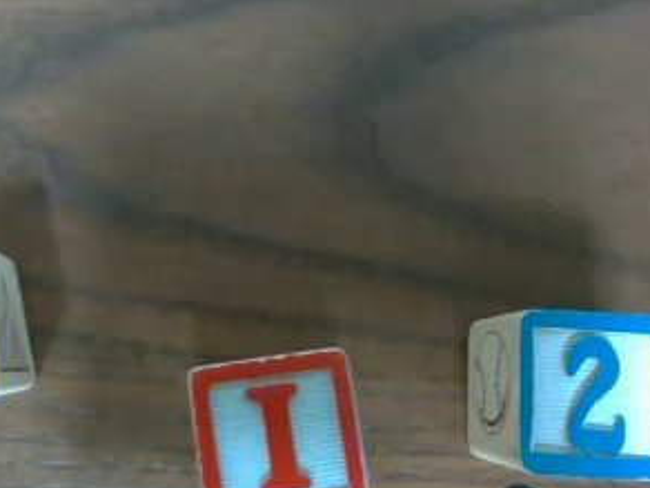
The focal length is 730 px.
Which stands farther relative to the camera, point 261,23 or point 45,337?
point 261,23

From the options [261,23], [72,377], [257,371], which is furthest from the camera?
[261,23]

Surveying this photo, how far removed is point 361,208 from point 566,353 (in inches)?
2.16

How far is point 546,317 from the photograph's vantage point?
14.1 centimetres

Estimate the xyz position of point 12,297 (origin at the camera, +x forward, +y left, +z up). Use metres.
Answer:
(0.148, 0.068, -0.011)

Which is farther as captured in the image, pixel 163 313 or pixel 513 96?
pixel 513 96

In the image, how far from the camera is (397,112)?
0.579 ft

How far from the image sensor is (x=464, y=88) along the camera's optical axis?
180 millimetres

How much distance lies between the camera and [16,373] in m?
0.139

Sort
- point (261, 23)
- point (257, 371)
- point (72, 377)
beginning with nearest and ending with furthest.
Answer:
point (257, 371) → point (72, 377) → point (261, 23)

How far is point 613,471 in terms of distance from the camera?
5.43 inches

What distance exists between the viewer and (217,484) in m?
0.127

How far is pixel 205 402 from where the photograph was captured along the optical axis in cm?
12.9

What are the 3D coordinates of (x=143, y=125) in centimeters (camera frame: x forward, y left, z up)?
(16.7, 4.3, 2.8)

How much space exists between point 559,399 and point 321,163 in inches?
2.84

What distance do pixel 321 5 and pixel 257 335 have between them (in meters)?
0.081

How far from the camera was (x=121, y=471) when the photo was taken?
15.3cm

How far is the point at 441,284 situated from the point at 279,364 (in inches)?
2.11

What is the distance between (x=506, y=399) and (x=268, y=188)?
69 millimetres

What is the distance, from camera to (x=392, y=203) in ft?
0.566

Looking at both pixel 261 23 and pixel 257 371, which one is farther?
pixel 261 23

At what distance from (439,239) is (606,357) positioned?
0.046 m

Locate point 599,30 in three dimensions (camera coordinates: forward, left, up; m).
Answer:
(0.188, -0.065, 0.051)
